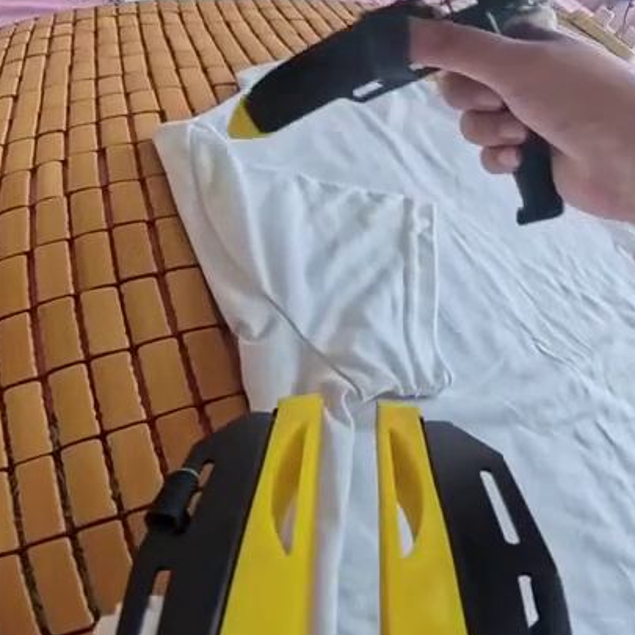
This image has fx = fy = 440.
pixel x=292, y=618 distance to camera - 5.9 cm
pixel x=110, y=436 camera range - 18.1 cm
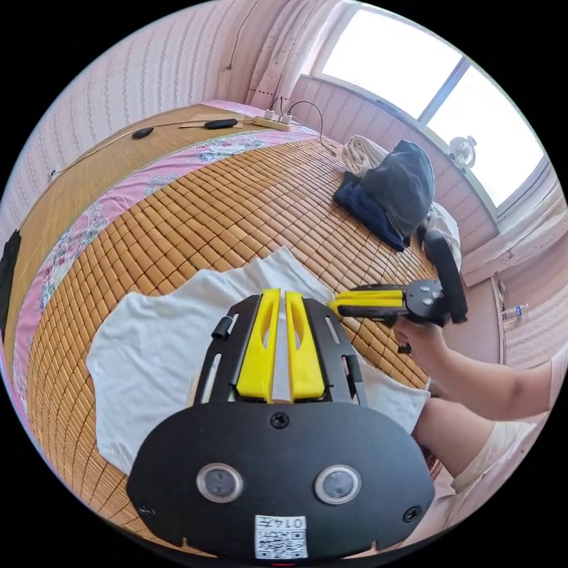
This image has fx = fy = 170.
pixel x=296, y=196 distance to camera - 37.5 cm
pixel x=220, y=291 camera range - 24.1 cm
